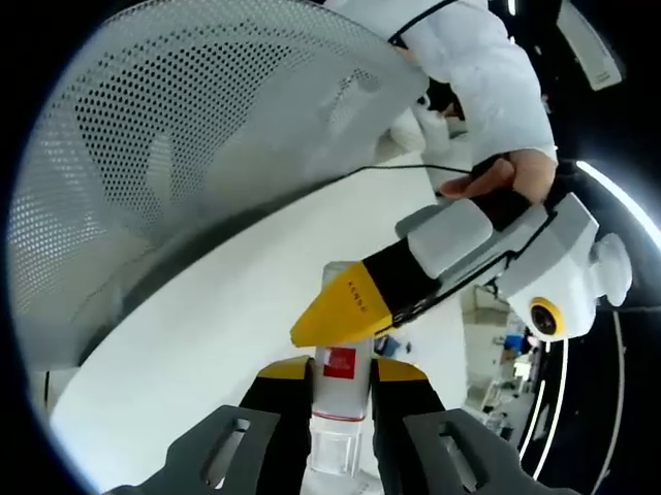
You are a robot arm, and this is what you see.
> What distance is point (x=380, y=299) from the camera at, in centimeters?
Somewhere near 7.8 centimeters.
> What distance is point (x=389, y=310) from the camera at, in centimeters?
Somewhere near 7.5 centimeters.
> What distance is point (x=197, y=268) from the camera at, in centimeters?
Somewhere near 16.7 centimeters.
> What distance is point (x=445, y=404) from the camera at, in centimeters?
Somewhere near 61.9 centimeters.
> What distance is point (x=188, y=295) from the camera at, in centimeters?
Somewhere near 15.9 centimeters.
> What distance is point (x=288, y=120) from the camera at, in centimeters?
Somewhere near 15.0 centimeters.
